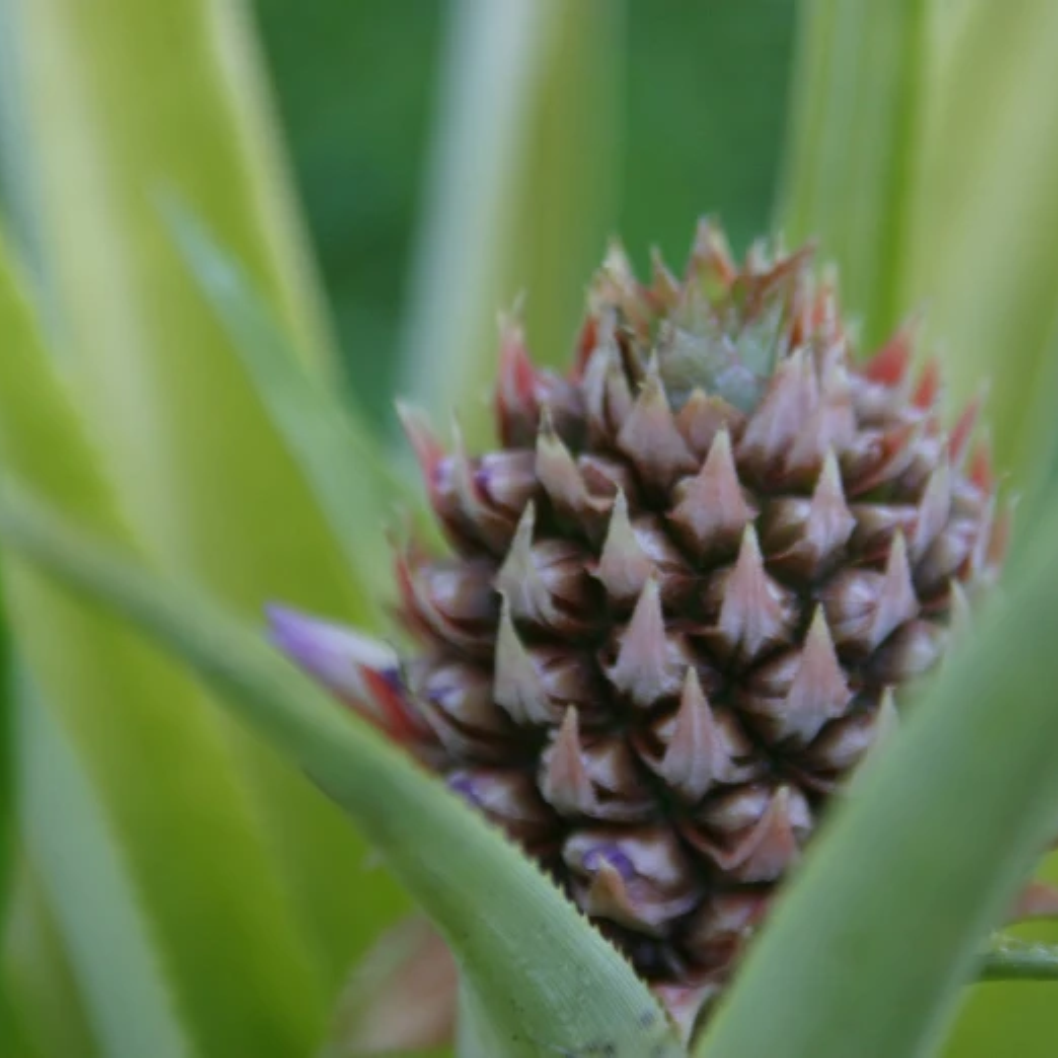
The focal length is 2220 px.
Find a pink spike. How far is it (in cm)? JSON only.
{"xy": [337, 659], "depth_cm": 30.1}
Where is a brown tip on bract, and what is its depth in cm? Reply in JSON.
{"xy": [752, 602], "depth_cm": 27.1}
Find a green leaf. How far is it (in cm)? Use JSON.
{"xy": [300, 408], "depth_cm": 32.1}
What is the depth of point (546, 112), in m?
0.42
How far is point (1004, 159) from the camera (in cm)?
36.3
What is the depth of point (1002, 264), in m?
0.36
